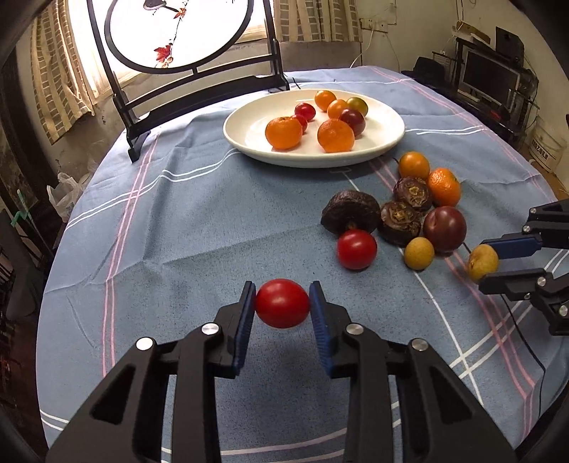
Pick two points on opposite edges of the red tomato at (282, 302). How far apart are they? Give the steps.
Actual span ≈ 2.8 cm
Edge pixels: (282, 278), (282, 328)
Apparent span = 328 - 278 = 50 px
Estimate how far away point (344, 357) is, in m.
0.068
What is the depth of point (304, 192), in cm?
21.8
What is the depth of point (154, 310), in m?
0.152
